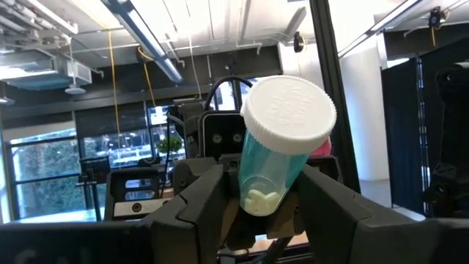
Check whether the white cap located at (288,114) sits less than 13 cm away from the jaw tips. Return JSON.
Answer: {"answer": true}
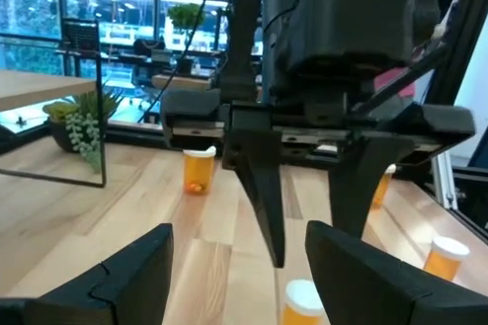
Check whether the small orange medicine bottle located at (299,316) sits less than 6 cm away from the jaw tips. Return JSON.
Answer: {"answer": false}
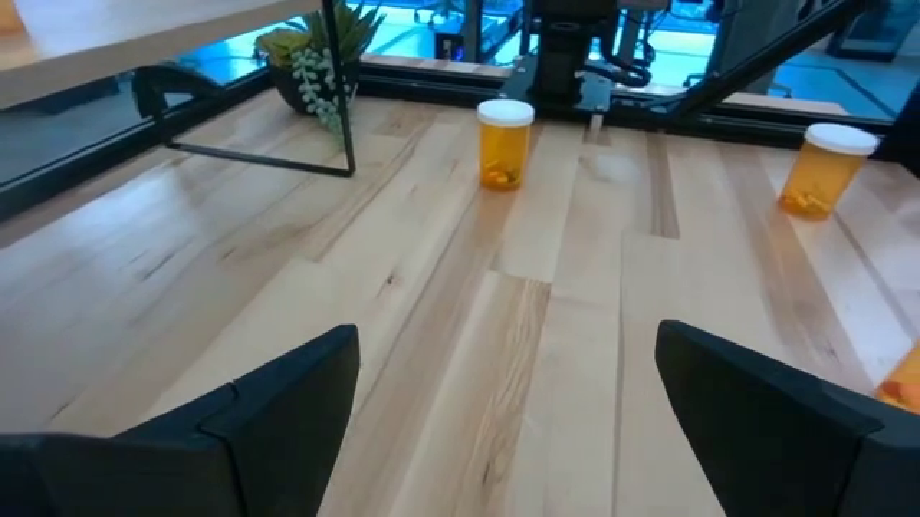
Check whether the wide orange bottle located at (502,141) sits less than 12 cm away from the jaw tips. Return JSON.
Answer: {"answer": false}
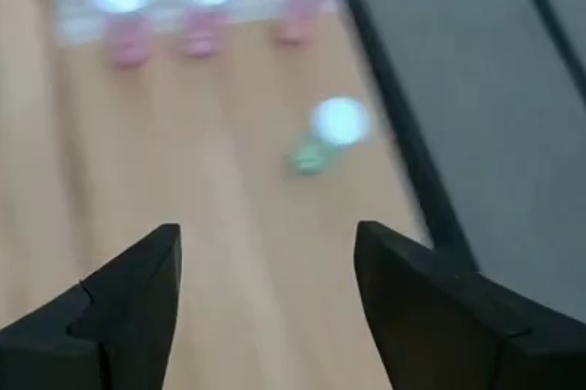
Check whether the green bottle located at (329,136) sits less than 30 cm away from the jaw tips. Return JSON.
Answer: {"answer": true}
